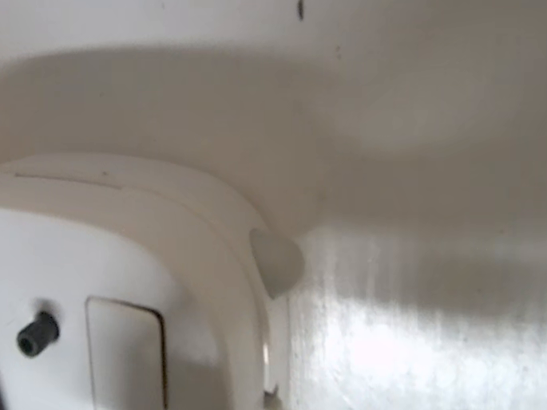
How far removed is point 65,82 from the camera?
0.123 meters

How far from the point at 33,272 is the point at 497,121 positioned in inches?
3.63

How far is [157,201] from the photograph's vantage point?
10.4cm

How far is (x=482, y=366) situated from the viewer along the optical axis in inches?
4.93

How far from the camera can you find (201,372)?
0.320 ft

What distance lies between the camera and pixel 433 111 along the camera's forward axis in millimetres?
111

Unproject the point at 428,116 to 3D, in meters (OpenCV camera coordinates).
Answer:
(0.028, -0.016, 0.111)

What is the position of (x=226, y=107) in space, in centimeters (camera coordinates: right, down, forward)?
(-1.1, -2.0, 11.8)

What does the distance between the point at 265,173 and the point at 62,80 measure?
5.4 centimetres

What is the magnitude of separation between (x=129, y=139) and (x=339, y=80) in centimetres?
4.9

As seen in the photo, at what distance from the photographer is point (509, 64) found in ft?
0.348

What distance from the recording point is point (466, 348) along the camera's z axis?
0.125 m

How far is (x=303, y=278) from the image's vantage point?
5.04 inches

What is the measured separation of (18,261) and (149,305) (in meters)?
0.031

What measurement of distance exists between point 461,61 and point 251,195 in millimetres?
47

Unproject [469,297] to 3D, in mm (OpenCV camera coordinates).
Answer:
(38, 17, 121)

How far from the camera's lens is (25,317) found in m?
0.106

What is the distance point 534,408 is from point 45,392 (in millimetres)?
102

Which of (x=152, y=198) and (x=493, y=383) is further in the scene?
(x=493, y=383)
